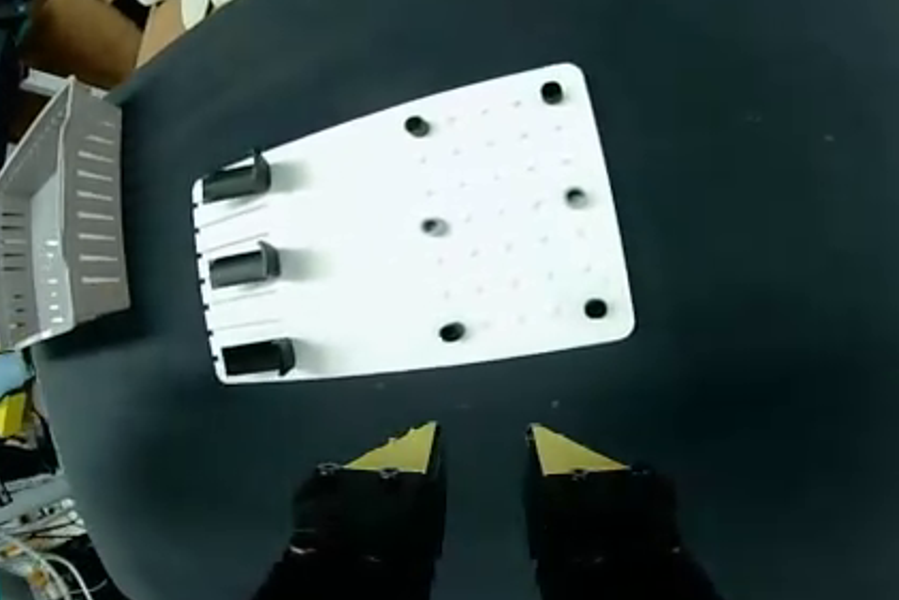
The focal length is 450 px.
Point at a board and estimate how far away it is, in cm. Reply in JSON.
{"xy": [498, 163], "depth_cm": 25.0}
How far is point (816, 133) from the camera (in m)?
0.215
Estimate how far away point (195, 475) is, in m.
0.319
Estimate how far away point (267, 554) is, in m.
0.302
